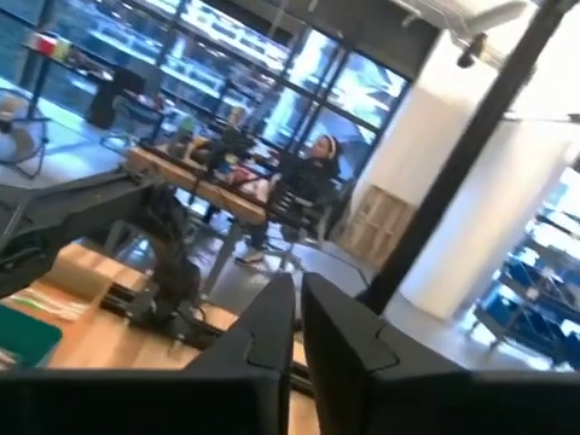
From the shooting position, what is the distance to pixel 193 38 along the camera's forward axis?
395.9cm

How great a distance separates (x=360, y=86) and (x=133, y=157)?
10.323ft

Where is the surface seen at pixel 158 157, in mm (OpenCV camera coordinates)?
(-687, -312, 2012)

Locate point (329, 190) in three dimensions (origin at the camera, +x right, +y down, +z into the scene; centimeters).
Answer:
(40.4, -28.4, 414.7)

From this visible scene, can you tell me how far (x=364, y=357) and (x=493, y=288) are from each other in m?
5.04

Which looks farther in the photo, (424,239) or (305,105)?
(305,105)

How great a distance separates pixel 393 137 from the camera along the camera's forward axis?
4558mm

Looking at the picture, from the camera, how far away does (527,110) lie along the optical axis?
386.4cm

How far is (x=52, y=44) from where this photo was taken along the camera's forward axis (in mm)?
3602

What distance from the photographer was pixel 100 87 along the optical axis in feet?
12.96

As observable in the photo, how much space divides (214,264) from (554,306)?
371.7 centimetres

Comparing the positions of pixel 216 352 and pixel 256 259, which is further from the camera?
pixel 256 259

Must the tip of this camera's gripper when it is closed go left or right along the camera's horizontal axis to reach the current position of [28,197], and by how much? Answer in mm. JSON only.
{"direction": "left", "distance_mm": 200}

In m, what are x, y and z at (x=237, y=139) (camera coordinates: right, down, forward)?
(-0.321, -0.471, 2.364)

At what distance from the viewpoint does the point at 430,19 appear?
422.9 centimetres

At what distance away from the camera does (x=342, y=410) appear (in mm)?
71

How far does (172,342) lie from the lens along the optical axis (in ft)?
2.45

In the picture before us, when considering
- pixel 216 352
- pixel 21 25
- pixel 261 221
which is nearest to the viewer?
pixel 216 352

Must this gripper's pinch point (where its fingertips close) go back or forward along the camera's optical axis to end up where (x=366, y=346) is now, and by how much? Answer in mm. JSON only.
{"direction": "back", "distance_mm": 45}

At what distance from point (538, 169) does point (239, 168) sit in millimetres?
3514

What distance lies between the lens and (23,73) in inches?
152.74

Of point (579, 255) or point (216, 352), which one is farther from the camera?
point (579, 255)

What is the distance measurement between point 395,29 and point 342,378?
15.981 ft

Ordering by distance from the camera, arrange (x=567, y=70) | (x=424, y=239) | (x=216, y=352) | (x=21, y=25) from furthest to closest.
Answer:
(x=21, y=25) > (x=567, y=70) > (x=424, y=239) > (x=216, y=352)

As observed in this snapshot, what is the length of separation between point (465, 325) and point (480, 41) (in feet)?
10.13

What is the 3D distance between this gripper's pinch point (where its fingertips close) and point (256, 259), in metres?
3.34

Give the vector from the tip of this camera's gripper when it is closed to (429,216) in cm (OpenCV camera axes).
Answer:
(24.4, -2.1, 60.4)
